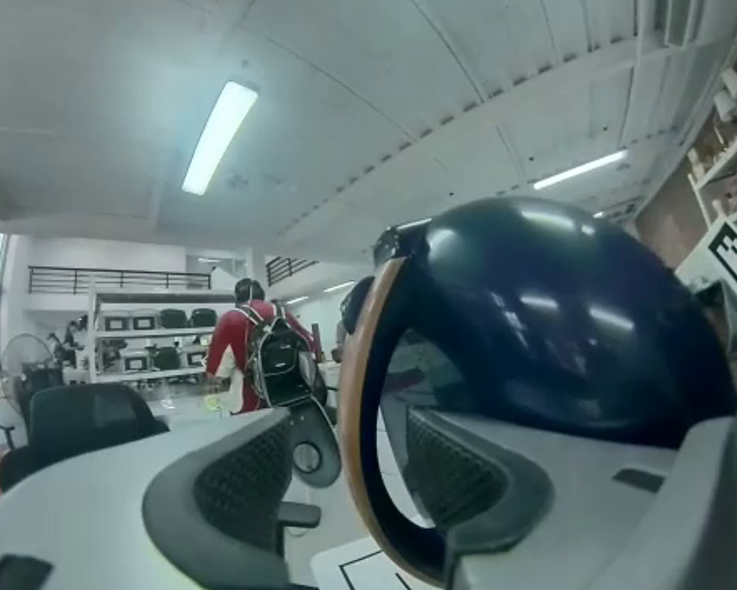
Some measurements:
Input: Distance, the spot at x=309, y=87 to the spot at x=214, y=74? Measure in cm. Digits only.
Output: 65
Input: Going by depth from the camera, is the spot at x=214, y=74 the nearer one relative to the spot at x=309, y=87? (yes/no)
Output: Yes
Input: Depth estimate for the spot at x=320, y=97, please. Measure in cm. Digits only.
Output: 153
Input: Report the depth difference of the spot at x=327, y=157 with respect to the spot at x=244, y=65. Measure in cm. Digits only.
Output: 112
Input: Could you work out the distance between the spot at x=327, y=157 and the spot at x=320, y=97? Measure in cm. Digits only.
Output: 71
